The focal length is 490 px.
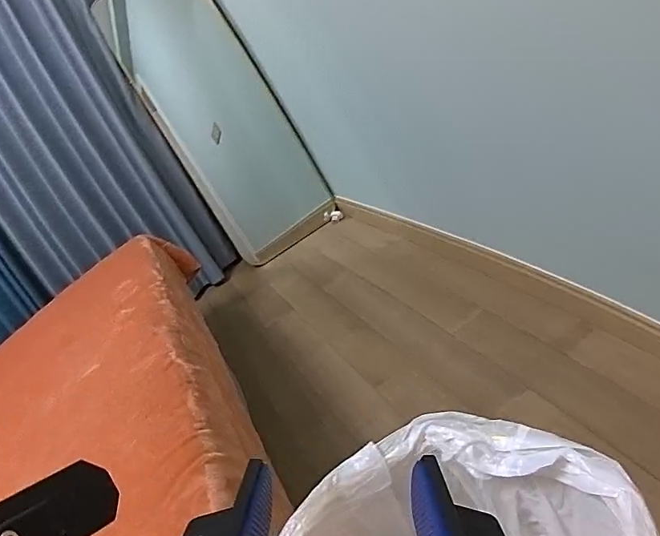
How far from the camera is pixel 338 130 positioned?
1.80m

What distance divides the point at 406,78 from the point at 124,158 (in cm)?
126.4

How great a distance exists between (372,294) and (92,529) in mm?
1481

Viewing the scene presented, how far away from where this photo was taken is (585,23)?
661 mm

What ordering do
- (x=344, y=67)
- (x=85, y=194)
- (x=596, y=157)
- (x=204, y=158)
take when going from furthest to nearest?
(x=204, y=158) > (x=85, y=194) > (x=344, y=67) > (x=596, y=157)

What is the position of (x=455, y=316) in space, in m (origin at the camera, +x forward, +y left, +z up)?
(1.296, -0.335, -0.123)

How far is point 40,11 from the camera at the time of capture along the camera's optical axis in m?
1.62

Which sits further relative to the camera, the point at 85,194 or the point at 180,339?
the point at 85,194

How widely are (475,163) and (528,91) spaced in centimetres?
31.8

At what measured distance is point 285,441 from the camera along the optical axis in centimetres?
117.2

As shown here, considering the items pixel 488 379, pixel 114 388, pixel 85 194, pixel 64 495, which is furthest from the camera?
pixel 85 194

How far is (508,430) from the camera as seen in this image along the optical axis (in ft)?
1.02

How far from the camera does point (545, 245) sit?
111.3 centimetres

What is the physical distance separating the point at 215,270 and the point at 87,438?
156.0 centimetres

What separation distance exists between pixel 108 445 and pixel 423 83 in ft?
3.45

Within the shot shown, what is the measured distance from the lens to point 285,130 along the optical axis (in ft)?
7.20

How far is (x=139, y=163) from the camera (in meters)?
1.96

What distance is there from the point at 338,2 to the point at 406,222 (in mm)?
800

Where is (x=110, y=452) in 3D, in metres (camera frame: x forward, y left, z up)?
(0.580, 0.294, -0.233)

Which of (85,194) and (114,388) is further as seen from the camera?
(85,194)

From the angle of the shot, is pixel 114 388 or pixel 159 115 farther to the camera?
pixel 159 115

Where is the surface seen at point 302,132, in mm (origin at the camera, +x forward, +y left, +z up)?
(2132, 119, 597)

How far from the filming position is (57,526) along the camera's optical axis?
0.09 meters
